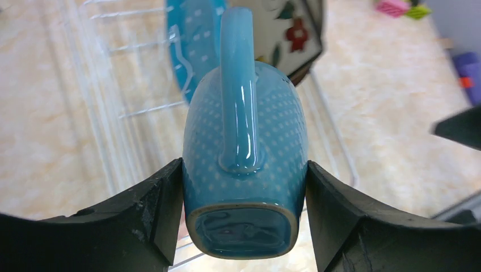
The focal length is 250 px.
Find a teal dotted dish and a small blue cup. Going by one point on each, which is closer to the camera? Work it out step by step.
Teal dotted dish: pixel (192, 39), depth ≈ 34.3 cm
Small blue cup: pixel (244, 164), depth ≈ 9.9 cm
Compare the depths: 9.9 < 34.3
Closer to the camera: small blue cup
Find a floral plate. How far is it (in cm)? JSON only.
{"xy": [289, 34], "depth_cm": 27.2}
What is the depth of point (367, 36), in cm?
55.7
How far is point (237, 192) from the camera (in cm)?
9.9
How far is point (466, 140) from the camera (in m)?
0.255
